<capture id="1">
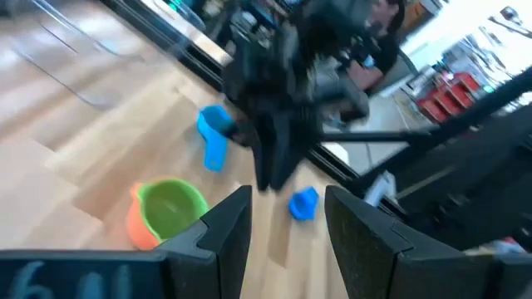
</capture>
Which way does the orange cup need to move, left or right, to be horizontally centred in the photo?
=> Right
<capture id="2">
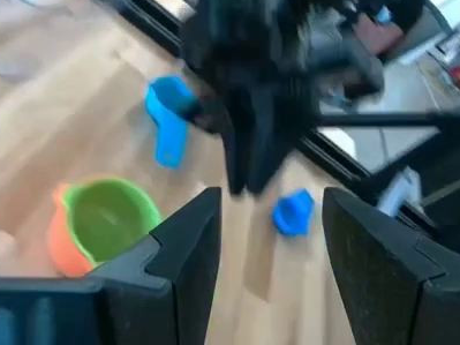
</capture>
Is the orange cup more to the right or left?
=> Left
